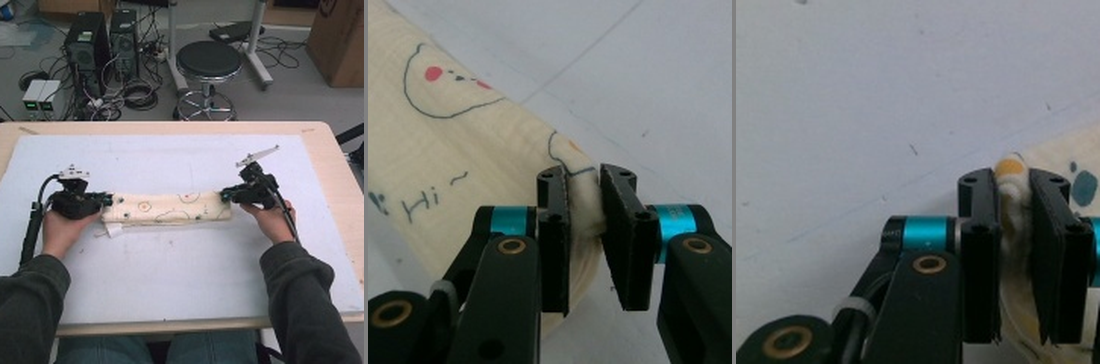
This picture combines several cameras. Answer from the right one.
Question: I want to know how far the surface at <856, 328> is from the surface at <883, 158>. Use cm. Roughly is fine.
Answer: 9 centimeters.

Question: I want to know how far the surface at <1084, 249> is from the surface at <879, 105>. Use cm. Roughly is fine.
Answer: 11 centimeters.

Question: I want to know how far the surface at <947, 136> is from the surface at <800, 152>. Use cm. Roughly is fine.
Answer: 5 centimeters.

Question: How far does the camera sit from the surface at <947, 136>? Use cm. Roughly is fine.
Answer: 16 centimeters.

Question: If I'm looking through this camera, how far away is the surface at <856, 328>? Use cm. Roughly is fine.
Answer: 6 centimeters.

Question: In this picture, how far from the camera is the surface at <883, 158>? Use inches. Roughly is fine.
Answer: 6 inches.

